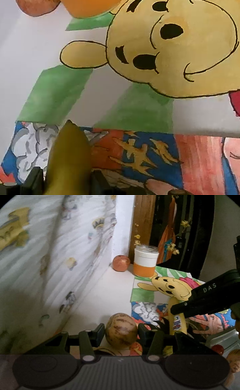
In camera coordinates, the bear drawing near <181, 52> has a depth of 0.230 m.
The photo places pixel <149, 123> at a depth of 0.197 m.
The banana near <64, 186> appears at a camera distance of 0.119 m.
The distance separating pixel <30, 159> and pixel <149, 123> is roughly 0.110 m.
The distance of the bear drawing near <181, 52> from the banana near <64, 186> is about 0.166 m.
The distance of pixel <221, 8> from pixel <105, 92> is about 0.154 m.
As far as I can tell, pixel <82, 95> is 0.234 m from the camera.
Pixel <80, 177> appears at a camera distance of 0.124 m.
